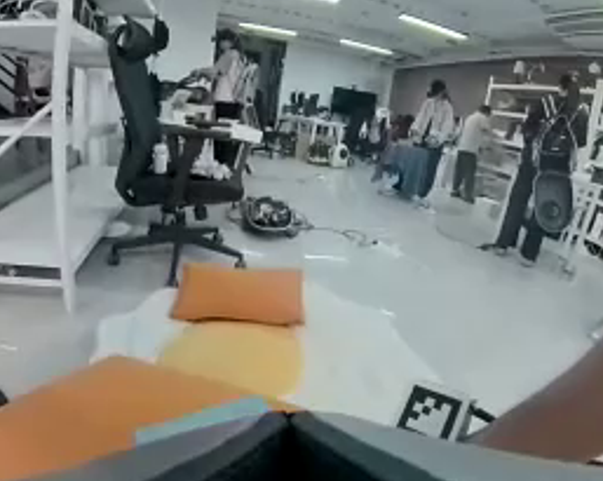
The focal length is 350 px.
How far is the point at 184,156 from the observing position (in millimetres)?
1356

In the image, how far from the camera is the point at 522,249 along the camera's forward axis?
296.1cm

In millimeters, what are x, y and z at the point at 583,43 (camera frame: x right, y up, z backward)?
(4039, 2793, -3979)

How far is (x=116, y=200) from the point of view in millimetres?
1988

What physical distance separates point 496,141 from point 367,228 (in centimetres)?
369.7

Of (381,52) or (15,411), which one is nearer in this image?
(15,411)

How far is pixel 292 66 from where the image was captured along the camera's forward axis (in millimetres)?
5410

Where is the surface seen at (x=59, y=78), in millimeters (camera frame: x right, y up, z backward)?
(-761, 520, -931)

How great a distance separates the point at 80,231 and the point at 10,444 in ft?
4.308

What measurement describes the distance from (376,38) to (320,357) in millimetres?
5826

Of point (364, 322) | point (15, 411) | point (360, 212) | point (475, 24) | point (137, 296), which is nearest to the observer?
point (15, 411)

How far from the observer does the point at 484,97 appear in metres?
5.432

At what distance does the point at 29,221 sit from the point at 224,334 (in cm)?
130.5

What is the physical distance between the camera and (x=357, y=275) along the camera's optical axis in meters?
2.040

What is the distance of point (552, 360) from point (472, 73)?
5539 millimetres

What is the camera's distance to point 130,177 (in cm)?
144.4

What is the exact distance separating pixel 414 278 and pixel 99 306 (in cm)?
174.3

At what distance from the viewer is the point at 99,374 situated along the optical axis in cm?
56.7

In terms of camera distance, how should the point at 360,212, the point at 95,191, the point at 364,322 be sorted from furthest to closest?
the point at 360,212
the point at 95,191
the point at 364,322

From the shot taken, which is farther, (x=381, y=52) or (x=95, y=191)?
(x=381, y=52)

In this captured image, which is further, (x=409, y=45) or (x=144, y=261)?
(x=409, y=45)

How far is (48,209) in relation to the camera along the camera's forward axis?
64.96 inches

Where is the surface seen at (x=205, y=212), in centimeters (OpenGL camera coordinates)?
(-47.9, 14.2, -172.6)
